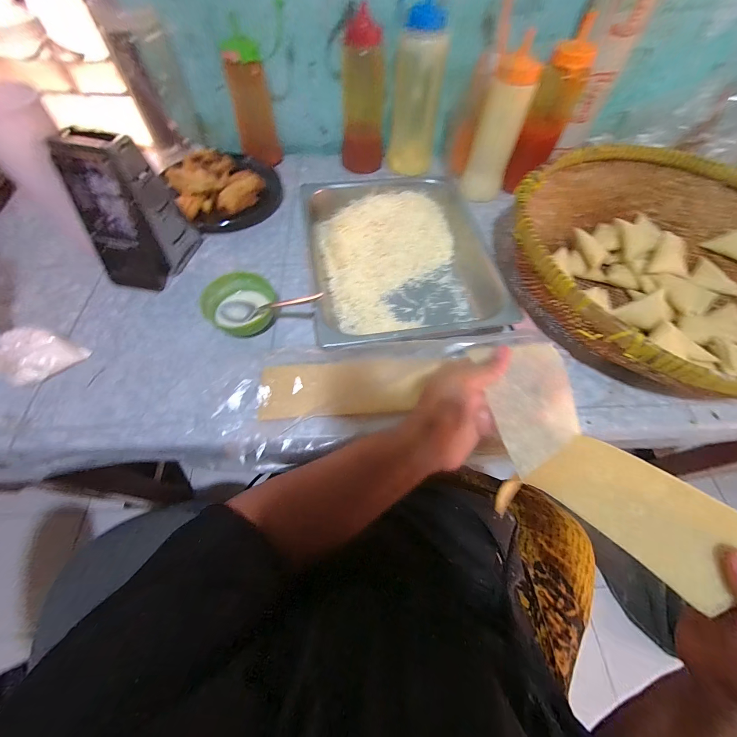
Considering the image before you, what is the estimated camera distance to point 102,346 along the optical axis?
0.42m

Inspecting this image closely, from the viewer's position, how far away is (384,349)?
14.85 inches

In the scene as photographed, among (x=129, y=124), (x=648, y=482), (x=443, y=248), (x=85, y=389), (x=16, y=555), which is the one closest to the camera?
(x=648, y=482)

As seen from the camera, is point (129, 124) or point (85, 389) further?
point (129, 124)

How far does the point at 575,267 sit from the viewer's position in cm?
48.7

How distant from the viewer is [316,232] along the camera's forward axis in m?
0.49

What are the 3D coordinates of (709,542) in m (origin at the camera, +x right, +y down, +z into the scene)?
(0.220, 0.112, 0.201)

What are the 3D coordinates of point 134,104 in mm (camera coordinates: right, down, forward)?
(-437, -493, 581)

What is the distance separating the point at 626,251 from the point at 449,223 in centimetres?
28.0

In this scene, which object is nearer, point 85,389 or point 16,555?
point 85,389

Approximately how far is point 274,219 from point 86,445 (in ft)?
1.44

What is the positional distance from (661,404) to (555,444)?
0.24m

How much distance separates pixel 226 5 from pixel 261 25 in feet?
0.17

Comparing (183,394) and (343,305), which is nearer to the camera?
(183,394)

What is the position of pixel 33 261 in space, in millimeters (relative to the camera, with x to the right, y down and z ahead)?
(-539, -172, 500)

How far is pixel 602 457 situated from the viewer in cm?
25.5

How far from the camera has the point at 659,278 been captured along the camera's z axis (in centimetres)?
46.2

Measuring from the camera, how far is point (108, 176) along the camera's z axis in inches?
14.61

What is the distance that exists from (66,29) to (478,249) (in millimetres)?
778

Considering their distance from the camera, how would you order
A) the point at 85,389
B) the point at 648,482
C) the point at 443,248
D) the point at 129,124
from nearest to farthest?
1. the point at 648,482
2. the point at 85,389
3. the point at 443,248
4. the point at 129,124

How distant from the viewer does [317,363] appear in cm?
39.1

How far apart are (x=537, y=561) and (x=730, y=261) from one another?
56.2 cm

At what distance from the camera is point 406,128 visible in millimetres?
581
